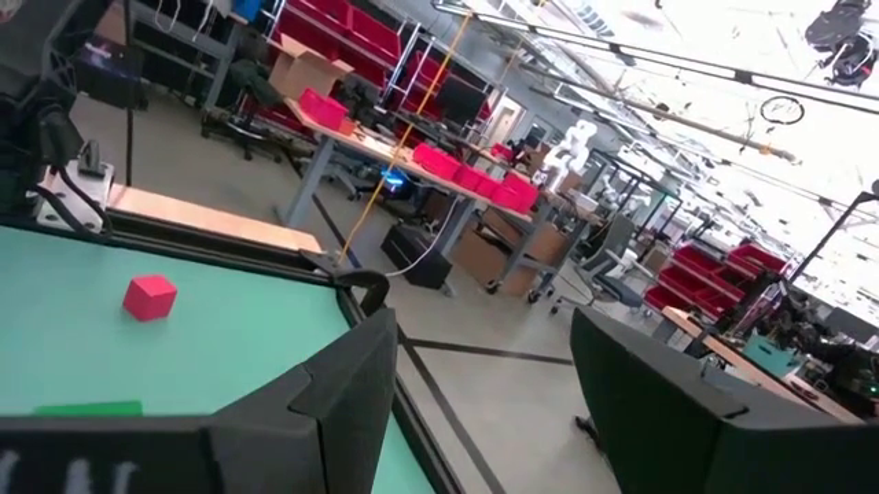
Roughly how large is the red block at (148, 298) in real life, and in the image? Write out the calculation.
Real span: about 4.3 cm
Edge pixels: (138, 320), (160, 275)
Span in pixels = sqrt((160 - 138)^2 + (320 - 275)^2) = 50 px
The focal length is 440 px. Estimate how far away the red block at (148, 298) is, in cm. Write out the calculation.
Distance = focal length * real span / span in pixels = 440 * 4.3 / 50 = 37.8 cm
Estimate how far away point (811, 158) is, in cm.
399.7
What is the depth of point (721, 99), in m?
4.21
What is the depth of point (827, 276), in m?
3.77
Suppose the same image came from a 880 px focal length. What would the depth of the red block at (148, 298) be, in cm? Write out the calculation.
Distance = focal length * real span / span in pixels = 880 * 4.3 / 50 = 75.7 cm
